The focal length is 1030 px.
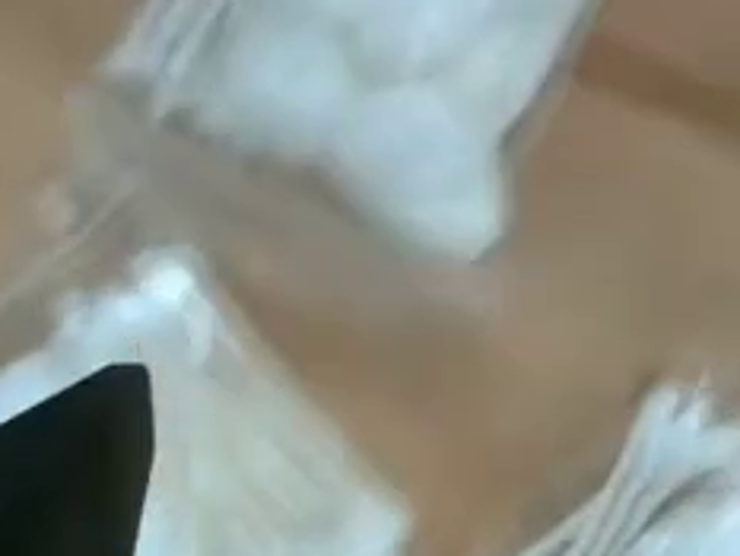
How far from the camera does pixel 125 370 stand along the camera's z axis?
10.6 cm

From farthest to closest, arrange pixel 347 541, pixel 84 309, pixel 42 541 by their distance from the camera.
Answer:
pixel 84 309
pixel 347 541
pixel 42 541

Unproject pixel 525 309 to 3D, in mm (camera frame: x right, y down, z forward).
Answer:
(30, 6, 199)

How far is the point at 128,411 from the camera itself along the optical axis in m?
0.10

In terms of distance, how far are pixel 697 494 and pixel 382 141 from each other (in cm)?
8.0

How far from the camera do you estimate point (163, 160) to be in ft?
0.71

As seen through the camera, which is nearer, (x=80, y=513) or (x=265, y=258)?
(x=80, y=513)

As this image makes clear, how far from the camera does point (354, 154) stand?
0.19 metres

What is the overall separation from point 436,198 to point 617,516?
63 mm

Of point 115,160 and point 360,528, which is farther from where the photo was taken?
point 115,160

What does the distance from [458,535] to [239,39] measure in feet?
0.34

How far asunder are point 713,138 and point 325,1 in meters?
0.08

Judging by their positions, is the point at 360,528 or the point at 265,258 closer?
the point at 360,528

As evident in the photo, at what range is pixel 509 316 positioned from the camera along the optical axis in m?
0.20

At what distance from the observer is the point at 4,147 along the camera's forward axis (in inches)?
8.93

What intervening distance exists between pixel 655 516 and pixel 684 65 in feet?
0.28

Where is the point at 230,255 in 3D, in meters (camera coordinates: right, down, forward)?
(-0.028, -0.005, 0.213)

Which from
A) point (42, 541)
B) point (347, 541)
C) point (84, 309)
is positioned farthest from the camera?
point (84, 309)

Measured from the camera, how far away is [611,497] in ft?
0.58

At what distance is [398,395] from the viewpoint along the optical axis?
20.4cm

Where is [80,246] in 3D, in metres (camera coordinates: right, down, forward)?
(-0.061, -0.007, 0.221)

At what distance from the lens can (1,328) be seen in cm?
22.4
